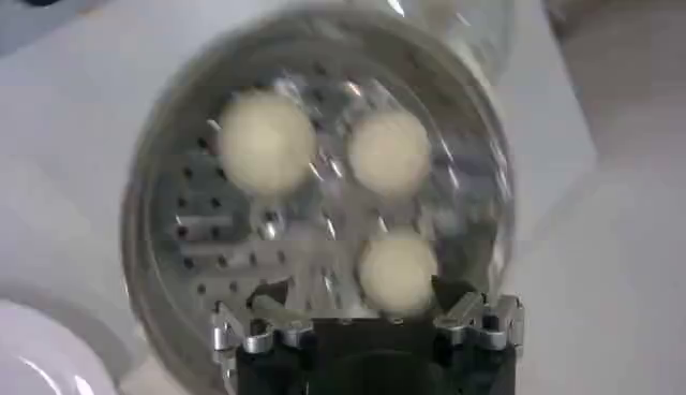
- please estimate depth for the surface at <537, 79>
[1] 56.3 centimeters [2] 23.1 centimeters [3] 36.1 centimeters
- 1
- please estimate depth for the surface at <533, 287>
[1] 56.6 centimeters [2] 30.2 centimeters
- 1
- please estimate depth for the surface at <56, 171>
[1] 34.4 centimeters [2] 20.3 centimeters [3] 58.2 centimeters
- 1
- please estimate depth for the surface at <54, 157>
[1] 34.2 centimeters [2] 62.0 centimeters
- 1
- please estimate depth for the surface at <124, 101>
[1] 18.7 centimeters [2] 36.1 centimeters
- 2
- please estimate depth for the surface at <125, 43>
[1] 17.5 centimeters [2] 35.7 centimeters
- 2
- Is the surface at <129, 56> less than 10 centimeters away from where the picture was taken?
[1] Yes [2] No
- 2
